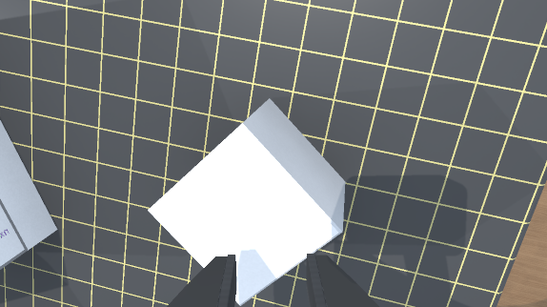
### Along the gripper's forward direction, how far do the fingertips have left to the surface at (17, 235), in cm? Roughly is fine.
6

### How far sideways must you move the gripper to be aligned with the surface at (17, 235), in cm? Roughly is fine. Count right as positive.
-11

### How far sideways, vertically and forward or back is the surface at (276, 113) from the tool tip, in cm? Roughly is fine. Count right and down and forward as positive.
(+0, -4, +5)

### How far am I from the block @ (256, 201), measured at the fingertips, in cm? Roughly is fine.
2

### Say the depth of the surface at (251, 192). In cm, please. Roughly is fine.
13

